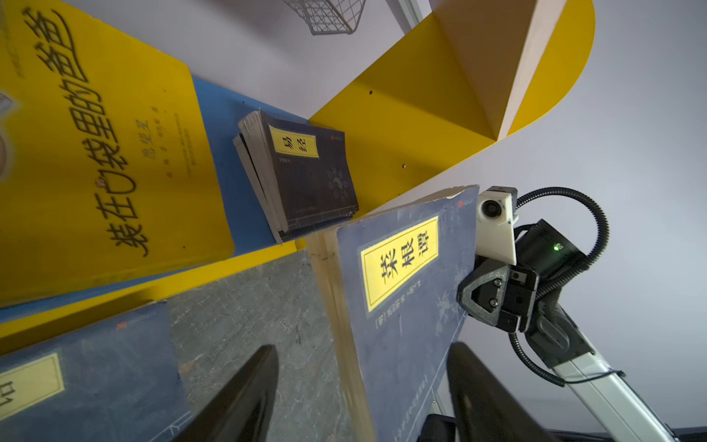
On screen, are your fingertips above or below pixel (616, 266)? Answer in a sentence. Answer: The fingertips appear below pixel (616, 266) in the image.
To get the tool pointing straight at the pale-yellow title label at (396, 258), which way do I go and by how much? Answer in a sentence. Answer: You'd go 2.1 centimeters to the right and 1.1 centimeters up.
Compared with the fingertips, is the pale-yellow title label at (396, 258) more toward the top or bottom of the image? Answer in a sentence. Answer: The pale-yellow title label at (396, 258) is nearer the top of the image than the fingertips.
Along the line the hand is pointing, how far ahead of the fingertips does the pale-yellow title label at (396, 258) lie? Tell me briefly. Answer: Something like 4.5 centimeters.
